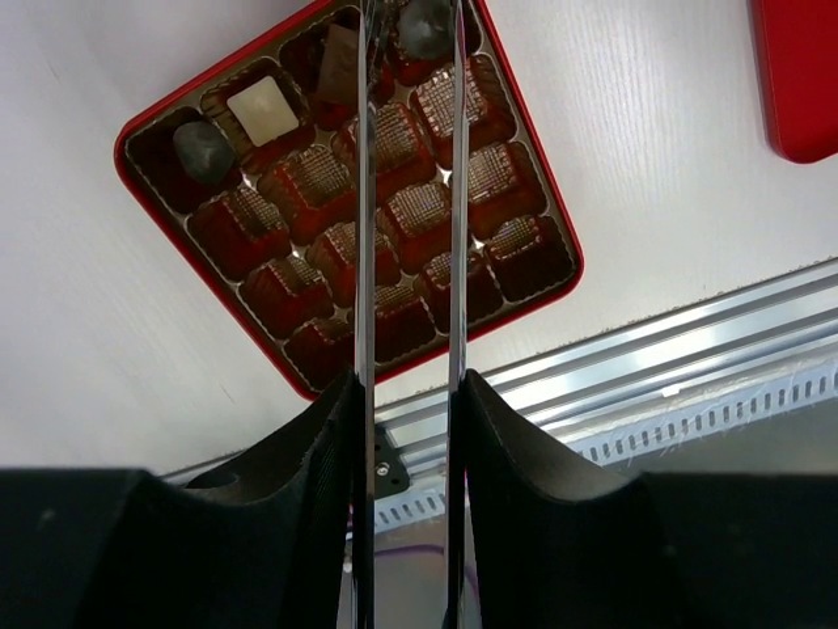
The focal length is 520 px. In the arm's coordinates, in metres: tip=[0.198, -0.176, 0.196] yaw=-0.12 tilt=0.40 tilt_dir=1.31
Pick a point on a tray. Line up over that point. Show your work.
Tray: at (266, 235)
Spot straight below the gripper: (394, 216)
Gap right in the image ~ -0.072 m
Gap up in the image ~ -0.010 m
Image right, in the arm's axes = (cos(yaw), sin(yaw)) = (cos(-0.12), sin(-0.12)) = (0.993, -0.120)
Image up, in the arm's axes = (-sin(yaw), cos(yaw)) = (0.120, 0.993)
Move = gap right * image right + gap up * image up = -0.072 * (0.993, -0.120) + (-0.010) * (0.120, 0.993) = (-0.073, -0.001) m
New position = tip + move = (0.198, -0.176) + (-0.073, -0.001) = (0.125, -0.177) m
Distance to move = sqrt((-0.073)**2 + (-0.001)**2) = 0.073 m
Already lined up (within 0.02 m)? 0.073 >= 0.02, so no
